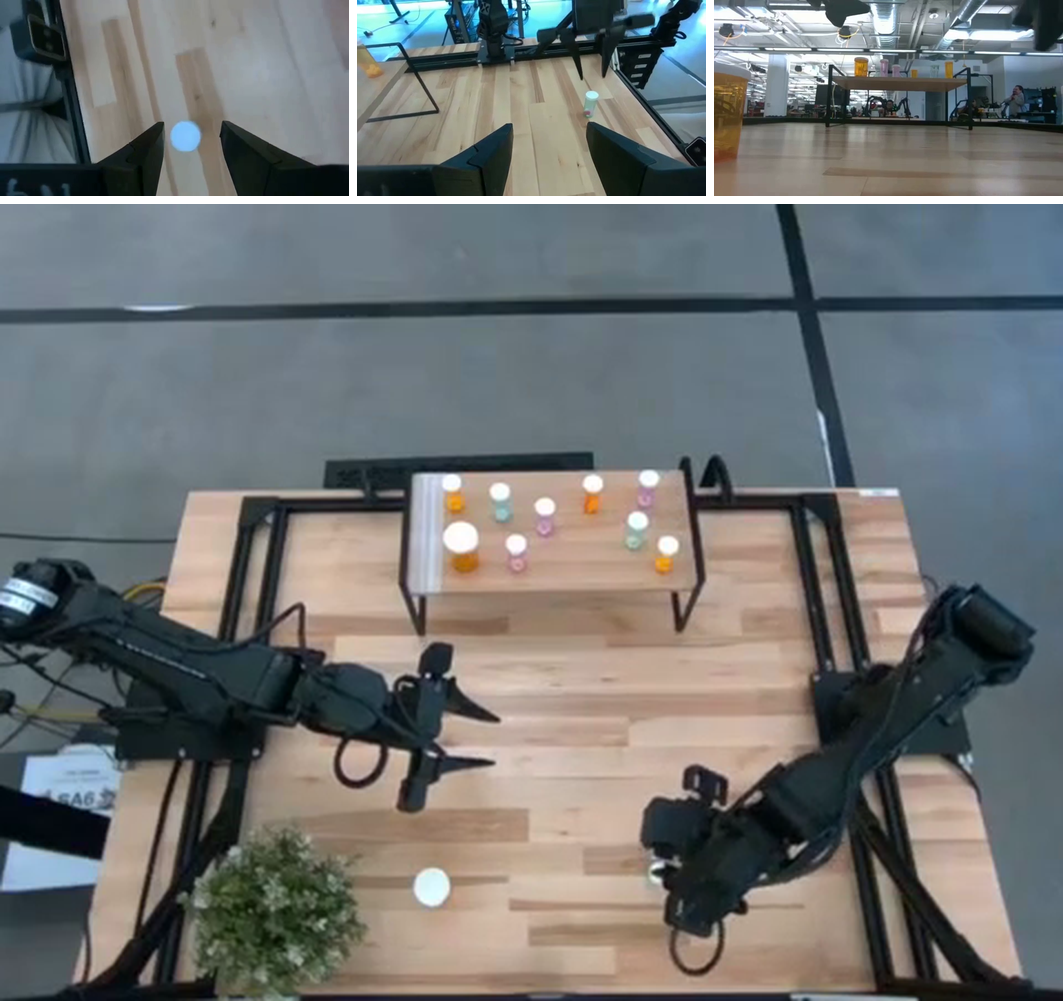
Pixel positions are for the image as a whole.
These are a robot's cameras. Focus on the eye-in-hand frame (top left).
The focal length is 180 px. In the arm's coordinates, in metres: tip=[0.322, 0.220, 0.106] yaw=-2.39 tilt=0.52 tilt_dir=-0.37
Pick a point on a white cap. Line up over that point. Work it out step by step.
White cap: at (185, 135)
Where the gripper would land: (207, 122)
Error right in the picture ~ -0.015 m
Error up in the picture ~ -0.010 m
Picture right, in the arm's axes = (cos(yaw), sin(yaw)) = (cos(-2.39), sin(-2.39)) = (-0.731, -0.683)
Picture up, in the arm's axes = (-sin(yaw), cos(yaw)) = (0.683, -0.731)
Move = error right * picture right + error up * picture up = -0.015 * (-0.731, -0.683) + (-0.010) * (0.683, -0.731) = (0.004, 0.018) m
New position = tip + move = (0.322, 0.220) + (0.004, 0.018) = (0.326, 0.238) m
Distance to move = sqrt(0.004**2 + 0.018**2) = 0.018 m
Already lined up (within 0.02 m)? 0.018 < 0.02, so yes
